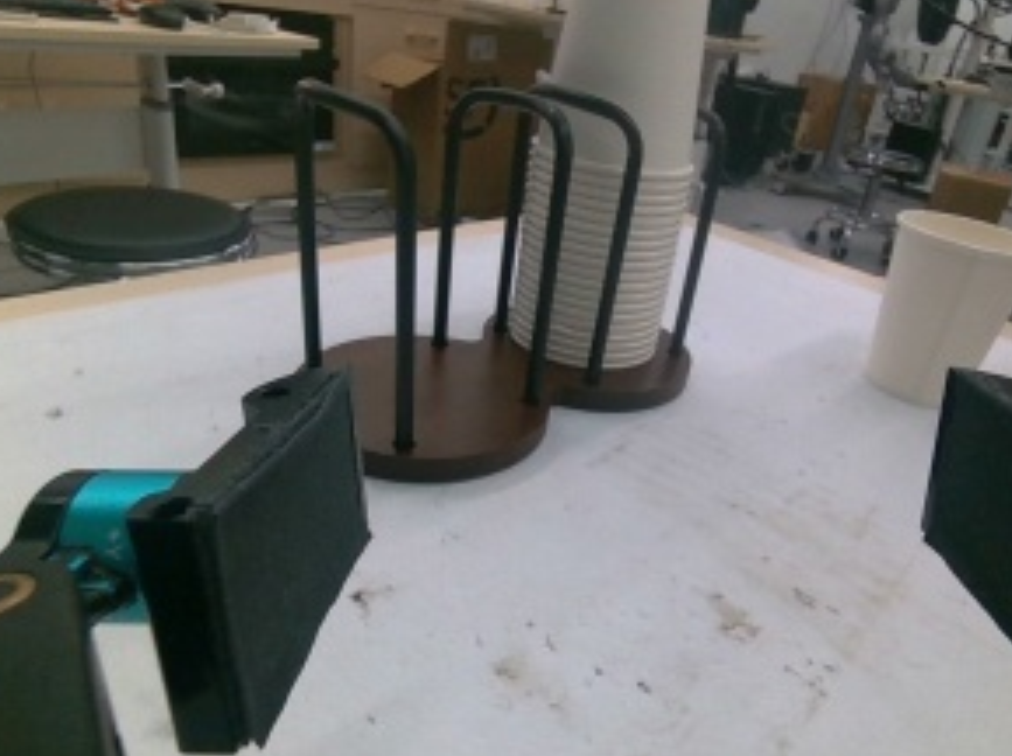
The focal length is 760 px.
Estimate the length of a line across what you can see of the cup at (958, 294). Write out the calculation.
True size ~ 10.9 cm
Endpoints: (931, 404), (977, 221)
Apparent size = sqrt((977 - 931)**2 + (404 - 221)**2) = 189 px
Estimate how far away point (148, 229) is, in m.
1.078
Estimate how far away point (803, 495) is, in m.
0.318
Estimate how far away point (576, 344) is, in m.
0.355
